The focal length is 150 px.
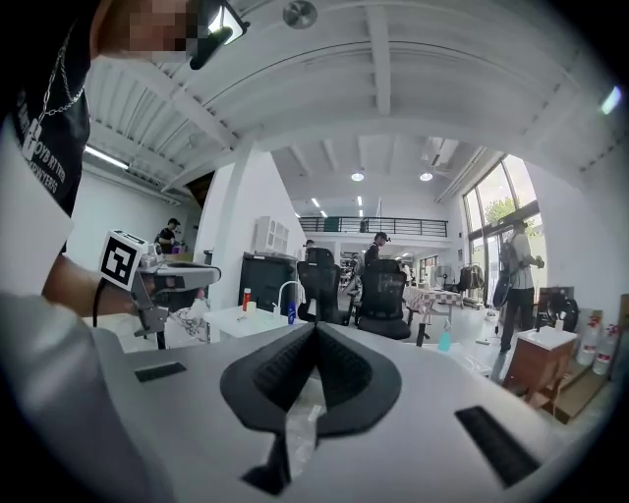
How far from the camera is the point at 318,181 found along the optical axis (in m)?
7.243

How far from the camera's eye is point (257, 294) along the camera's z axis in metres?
1.520

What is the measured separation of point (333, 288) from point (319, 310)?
286 mm

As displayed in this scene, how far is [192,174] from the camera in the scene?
2.137 m

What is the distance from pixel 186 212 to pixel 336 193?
20.649 feet

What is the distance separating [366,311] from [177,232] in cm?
523.6

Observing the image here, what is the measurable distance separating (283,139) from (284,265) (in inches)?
57.73

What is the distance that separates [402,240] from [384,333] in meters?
5.891

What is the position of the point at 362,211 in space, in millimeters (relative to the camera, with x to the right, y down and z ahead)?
(2458, -2013, 7506)

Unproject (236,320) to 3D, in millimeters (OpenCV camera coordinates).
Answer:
(-644, 578, 1058)

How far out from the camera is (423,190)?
5.859 metres

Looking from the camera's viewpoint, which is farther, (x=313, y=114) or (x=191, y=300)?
(x=313, y=114)

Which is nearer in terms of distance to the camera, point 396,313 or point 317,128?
point 317,128

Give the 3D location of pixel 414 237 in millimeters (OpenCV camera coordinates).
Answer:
(4333, -553, 5815)

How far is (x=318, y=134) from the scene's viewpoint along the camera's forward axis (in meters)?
1.372

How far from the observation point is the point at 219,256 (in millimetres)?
1358

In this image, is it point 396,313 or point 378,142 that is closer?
point 396,313

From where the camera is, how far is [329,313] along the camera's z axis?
1415mm

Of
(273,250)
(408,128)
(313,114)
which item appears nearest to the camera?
(408,128)

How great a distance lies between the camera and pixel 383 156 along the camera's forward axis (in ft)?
17.695

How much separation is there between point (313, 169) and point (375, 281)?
676.4 cm

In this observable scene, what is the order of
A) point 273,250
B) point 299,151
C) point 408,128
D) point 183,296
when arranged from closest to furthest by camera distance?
point 183,296
point 408,128
point 273,250
point 299,151

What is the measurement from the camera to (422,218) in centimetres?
584.2
